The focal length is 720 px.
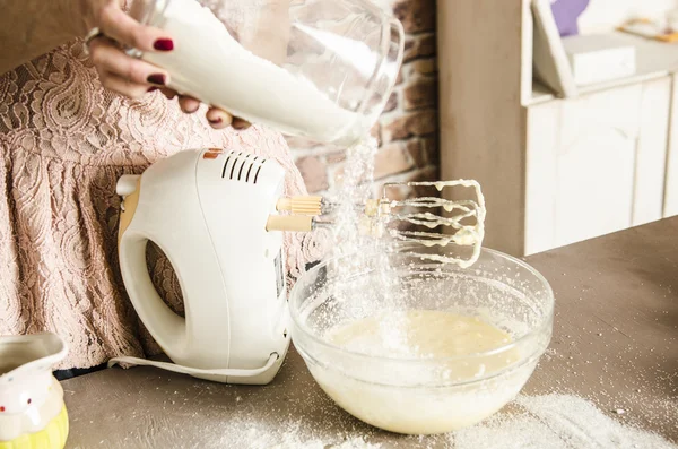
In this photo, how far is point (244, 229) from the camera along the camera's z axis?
909 millimetres

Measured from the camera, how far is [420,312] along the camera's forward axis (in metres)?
1.00

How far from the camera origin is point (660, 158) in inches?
77.4

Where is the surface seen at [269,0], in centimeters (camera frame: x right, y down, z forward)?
(-7, -22, 70)

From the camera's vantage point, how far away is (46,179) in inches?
39.0

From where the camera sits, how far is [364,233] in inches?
35.6

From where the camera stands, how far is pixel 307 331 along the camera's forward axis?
2.79 feet

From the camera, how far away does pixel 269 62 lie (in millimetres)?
690

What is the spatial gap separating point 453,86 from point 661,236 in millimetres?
751

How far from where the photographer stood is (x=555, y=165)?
1785mm

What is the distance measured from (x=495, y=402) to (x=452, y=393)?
6 centimetres

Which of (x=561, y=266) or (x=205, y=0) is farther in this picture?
(x=561, y=266)

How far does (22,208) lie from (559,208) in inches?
51.9

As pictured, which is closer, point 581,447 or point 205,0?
point 205,0

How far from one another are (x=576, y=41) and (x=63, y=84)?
52.0 inches

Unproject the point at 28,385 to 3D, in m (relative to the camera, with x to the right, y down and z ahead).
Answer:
(-0.34, 0.17, 0.79)

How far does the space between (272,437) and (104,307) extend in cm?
34

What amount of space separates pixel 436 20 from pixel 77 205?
117 centimetres

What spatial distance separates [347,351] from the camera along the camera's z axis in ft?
2.63

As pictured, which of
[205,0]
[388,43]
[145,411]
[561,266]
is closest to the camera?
[205,0]

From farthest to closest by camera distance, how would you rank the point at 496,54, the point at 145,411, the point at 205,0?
the point at 496,54, the point at 145,411, the point at 205,0

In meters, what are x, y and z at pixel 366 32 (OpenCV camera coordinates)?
(0.03, -0.20, 0.76)
